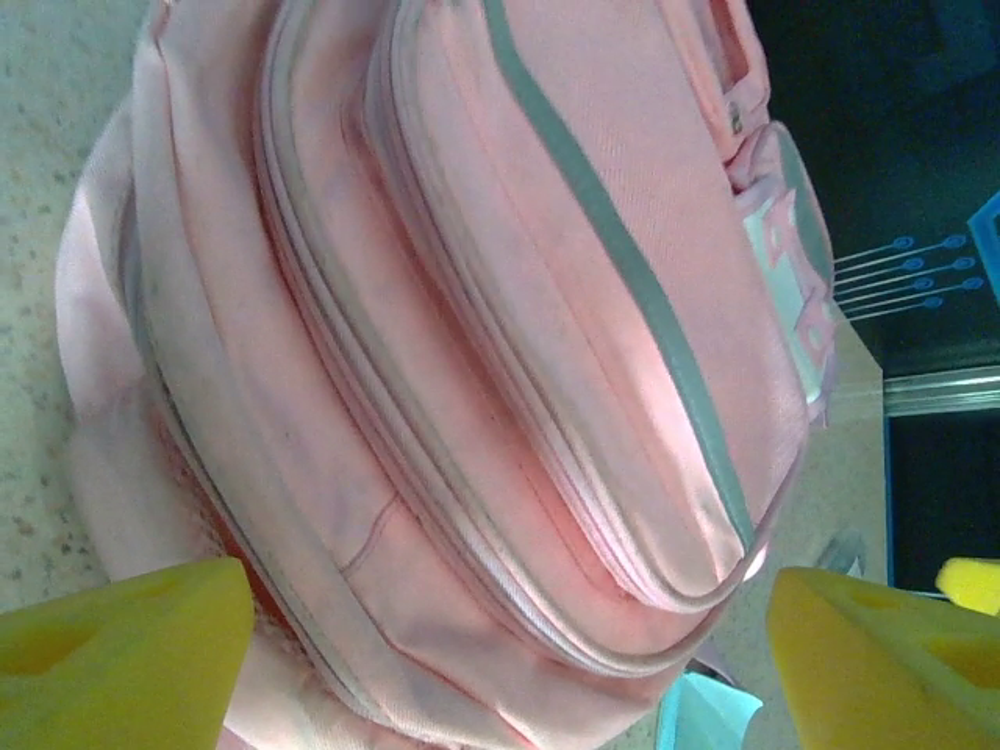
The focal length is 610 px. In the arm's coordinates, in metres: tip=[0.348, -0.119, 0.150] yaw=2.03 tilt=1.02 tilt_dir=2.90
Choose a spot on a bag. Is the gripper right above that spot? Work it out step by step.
Bag: pixel (467, 313)
Going straight down, the gripper lands at: (309, 572)
Offset right in the picture ≈ 0.031 m
Offset up in the picture ≈ 0.064 m
Picture right, in the arm's axes = (cos(yaw), sin(yaw)) = (cos(2.03), sin(2.03)) = (-0.443, 0.896)
Picture up, in the arm's axes = (-sin(yaw), cos(yaw)) = (-0.896, -0.443)
Move = offset right × picture right + offset up × picture up = 0.031 × (-0.443, 0.896) + 0.064 × (-0.896, -0.443) = (-0.071, -0.001) m
Target = tip + move = (0.348, -0.119) + (-0.071, -0.001) = (0.277, -0.120) m
Distance to move = √((-0.071)² + (-0.001)²) = 0.071 m
Lined up (within 0.02 m)? 0.071 ≥ 0.02, so no
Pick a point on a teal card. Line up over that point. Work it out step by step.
Teal card: pixel (703, 711)
Going straight down, the gripper lands at: (309, 572)
Offset right in the picture ≈ 0.302 m
Offset up in the picture ≈ -0.100 m
Picture right, in the arm's axes = (cos(yaw), sin(yaw)) = (cos(2.03), sin(2.03)) = (-0.443, 0.896)
Picture up, in the arm's axes = (-sin(yaw), cos(yaw)) = (-0.896, -0.443)
Move = offset right × picture right + offset up × picture up = 0.302 × (-0.443, 0.896) + (-0.100) × (-0.896, -0.443) = (-0.044, 0.315) m
Target = tip + move = (0.348, -0.119) + (-0.044, 0.315) = (0.304, 0.196) m
Distance to move = √((-0.044)² + 0.315²) = 0.318 m
Lined up already (within 0.02 m)? 0.318 ≥ 0.02, so no
